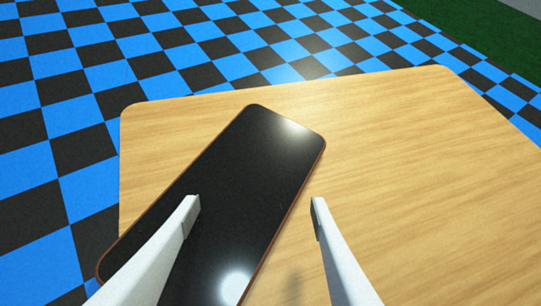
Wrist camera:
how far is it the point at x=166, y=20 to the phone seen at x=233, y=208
About 23.6 cm.
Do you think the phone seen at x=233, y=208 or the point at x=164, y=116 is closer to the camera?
The phone seen at x=233, y=208.
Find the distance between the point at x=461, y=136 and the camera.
About 20.7 cm.
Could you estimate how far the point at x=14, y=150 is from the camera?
About 14.9 cm.
